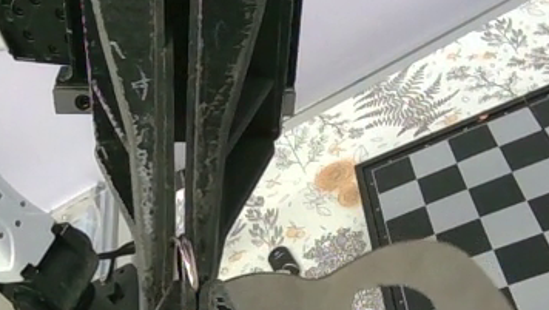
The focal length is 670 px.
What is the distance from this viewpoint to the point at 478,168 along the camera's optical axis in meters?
0.572

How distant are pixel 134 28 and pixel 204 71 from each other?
0.83 inches

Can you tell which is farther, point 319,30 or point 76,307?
point 319,30

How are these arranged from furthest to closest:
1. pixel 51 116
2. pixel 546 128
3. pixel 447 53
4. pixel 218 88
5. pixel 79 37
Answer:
pixel 51 116
pixel 447 53
pixel 546 128
pixel 79 37
pixel 218 88

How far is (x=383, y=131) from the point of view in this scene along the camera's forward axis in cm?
70.6

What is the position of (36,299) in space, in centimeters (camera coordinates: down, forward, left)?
(12.4, 54.8, 20.5)

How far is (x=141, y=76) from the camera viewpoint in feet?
0.535

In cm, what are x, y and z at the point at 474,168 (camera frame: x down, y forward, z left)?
(1.3, 57.4, -16.3)

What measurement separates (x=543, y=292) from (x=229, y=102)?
0.366 meters

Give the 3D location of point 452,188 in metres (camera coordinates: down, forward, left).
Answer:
(0.029, 0.569, -0.145)

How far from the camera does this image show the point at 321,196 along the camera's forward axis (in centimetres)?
67.3

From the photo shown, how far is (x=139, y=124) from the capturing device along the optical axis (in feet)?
0.525

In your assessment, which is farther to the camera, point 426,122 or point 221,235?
point 426,122

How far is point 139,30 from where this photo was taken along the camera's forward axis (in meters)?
0.165

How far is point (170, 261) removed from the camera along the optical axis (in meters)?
0.152

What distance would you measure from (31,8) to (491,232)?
370mm

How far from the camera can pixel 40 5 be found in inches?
11.45

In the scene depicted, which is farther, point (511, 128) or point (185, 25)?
point (511, 128)

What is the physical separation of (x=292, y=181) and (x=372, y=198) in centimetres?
12.8

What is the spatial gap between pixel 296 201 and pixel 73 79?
482mm

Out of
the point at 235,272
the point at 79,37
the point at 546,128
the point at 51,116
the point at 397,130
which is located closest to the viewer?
the point at 79,37

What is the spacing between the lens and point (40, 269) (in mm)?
549

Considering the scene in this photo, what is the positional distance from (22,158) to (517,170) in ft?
2.042
